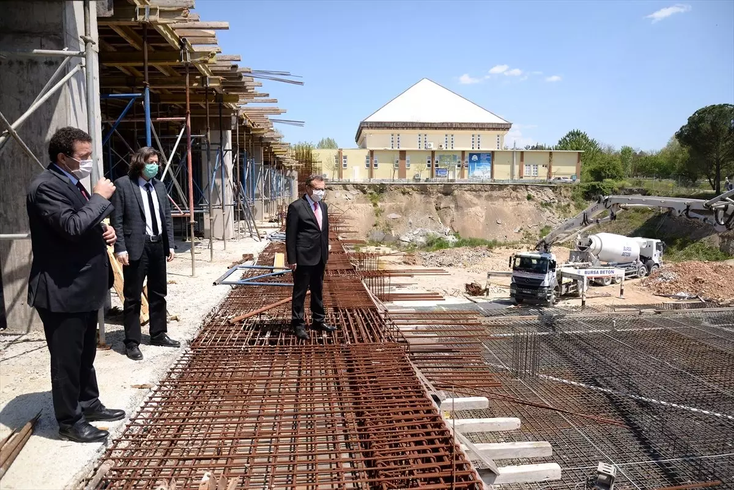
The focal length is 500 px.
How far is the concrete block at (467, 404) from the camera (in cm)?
365.8
